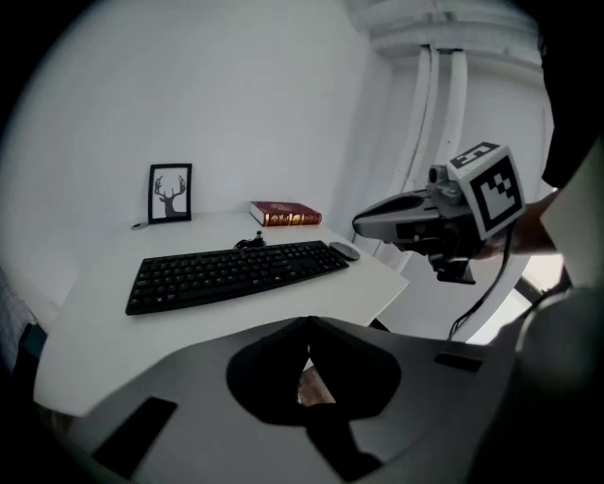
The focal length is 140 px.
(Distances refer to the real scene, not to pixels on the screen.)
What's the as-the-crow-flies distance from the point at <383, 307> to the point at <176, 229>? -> 0.587 metres
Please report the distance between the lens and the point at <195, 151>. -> 0.381 metres
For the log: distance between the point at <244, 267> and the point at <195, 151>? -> 0.474 metres
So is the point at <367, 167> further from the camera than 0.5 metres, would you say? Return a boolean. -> true
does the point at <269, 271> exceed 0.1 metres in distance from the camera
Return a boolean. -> true
